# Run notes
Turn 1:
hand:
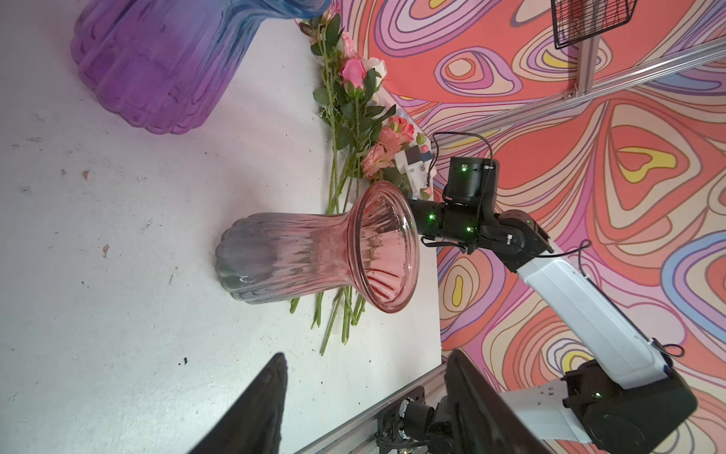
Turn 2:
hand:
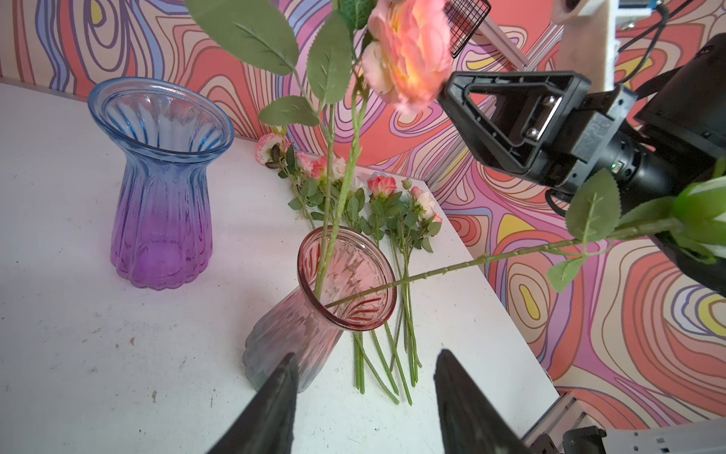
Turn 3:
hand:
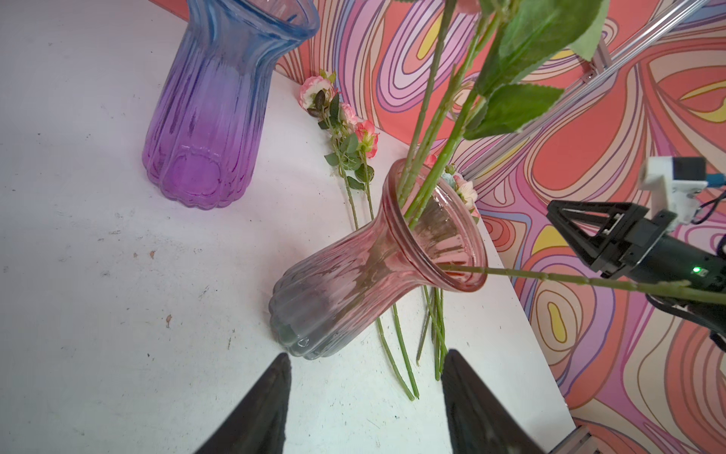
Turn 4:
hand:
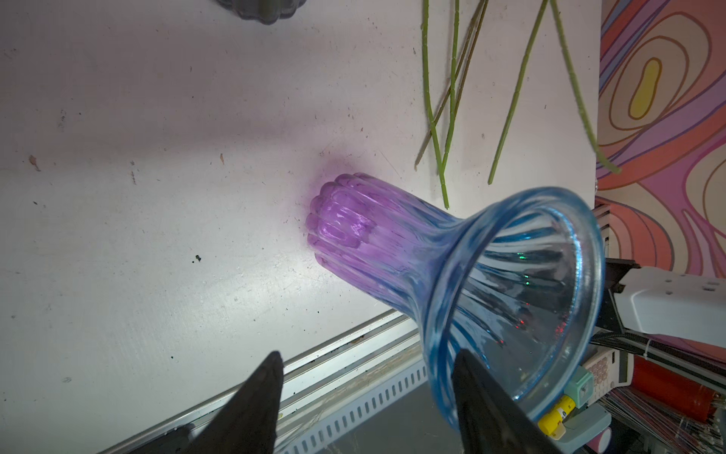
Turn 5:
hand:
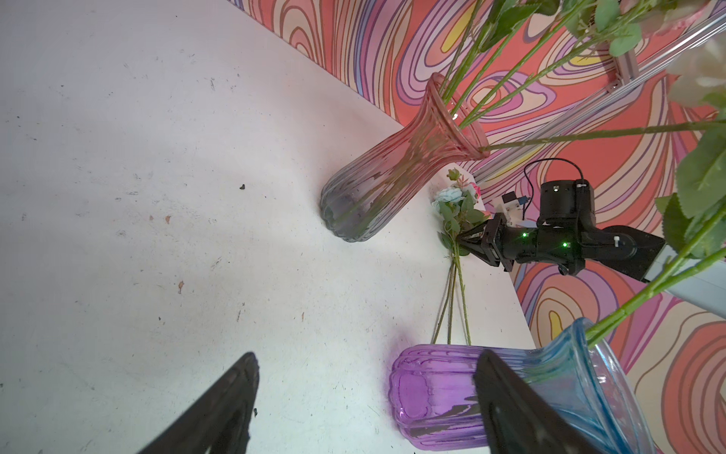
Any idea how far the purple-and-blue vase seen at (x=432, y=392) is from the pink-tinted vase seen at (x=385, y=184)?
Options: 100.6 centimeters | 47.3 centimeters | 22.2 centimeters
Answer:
22.2 centimeters
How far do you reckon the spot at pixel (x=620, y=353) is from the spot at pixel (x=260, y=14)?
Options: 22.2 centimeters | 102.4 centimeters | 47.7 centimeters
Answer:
102.4 centimeters
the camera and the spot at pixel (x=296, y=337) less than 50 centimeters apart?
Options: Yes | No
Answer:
Yes
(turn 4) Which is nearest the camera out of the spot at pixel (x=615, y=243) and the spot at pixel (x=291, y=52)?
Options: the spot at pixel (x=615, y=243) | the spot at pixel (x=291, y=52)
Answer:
the spot at pixel (x=291, y=52)
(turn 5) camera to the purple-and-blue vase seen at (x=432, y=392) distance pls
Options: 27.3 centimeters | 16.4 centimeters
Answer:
27.3 centimeters
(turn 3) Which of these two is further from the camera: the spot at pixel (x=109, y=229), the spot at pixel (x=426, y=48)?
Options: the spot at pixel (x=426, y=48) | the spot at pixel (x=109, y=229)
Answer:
the spot at pixel (x=426, y=48)
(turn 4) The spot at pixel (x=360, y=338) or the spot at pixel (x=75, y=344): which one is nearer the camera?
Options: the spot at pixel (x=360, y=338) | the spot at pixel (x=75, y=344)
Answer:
the spot at pixel (x=75, y=344)
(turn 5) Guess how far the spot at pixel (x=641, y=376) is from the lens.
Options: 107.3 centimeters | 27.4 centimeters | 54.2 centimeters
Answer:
54.2 centimeters
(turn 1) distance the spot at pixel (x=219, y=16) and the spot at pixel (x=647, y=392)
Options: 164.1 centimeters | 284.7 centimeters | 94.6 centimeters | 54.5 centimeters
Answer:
54.5 centimeters
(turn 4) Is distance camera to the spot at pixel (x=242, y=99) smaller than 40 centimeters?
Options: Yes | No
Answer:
Yes
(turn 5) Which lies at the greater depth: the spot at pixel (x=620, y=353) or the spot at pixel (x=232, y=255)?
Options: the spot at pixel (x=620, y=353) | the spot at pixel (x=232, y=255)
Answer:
the spot at pixel (x=620, y=353)
